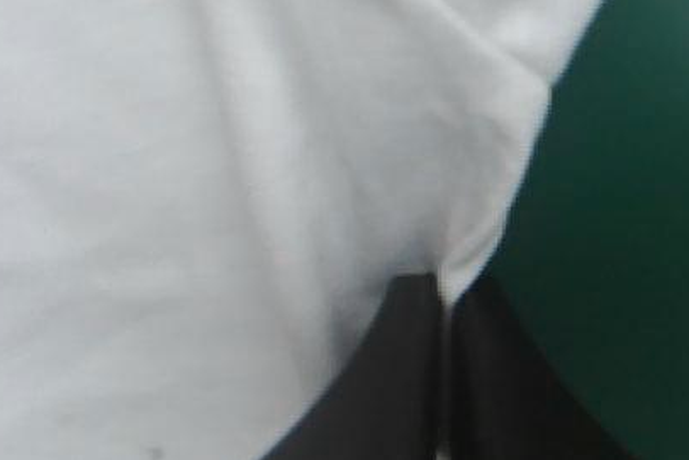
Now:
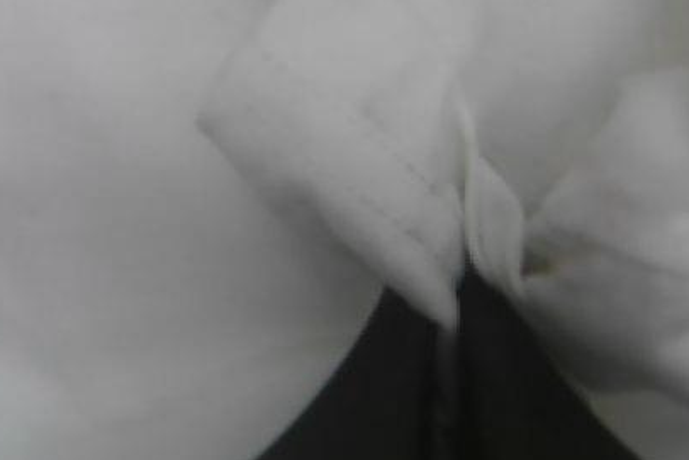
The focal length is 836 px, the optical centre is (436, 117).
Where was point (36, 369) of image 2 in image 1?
out of view
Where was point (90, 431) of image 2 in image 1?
out of view
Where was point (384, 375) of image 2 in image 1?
on the gripper
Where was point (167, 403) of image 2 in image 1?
out of view
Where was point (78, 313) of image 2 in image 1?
out of view
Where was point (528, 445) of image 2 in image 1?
on the gripper
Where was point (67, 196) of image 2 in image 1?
out of view
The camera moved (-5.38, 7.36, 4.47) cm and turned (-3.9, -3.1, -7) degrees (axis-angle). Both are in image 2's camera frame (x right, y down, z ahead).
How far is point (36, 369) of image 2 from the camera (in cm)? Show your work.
Same point in image 1: out of view, so can't triangulate
Depth by eye ≈ 14.0 cm
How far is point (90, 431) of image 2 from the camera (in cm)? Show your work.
Same point in image 1: out of view, so can't triangulate
Depth by eye ≈ 14.1 cm
